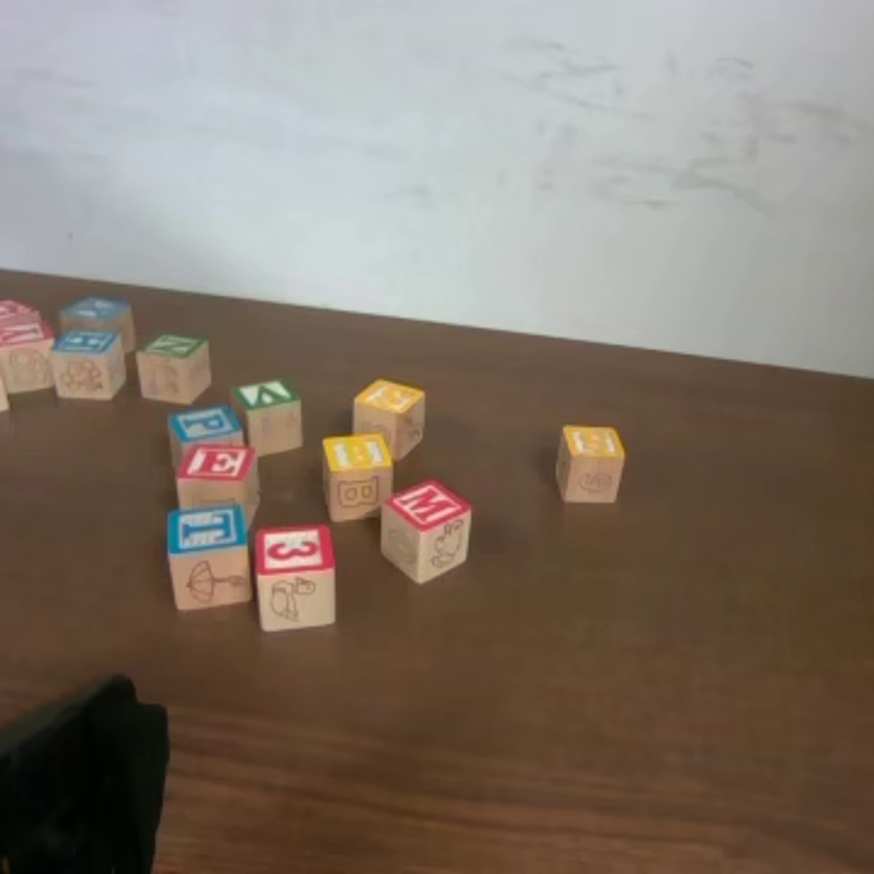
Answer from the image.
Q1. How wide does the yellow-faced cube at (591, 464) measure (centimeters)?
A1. 4 centimeters.

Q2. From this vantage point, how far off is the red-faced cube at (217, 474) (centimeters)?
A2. 36 centimeters.

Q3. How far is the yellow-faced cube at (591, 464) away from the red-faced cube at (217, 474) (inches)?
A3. 7 inches.

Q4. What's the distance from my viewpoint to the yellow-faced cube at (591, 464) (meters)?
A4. 0.42 meters.

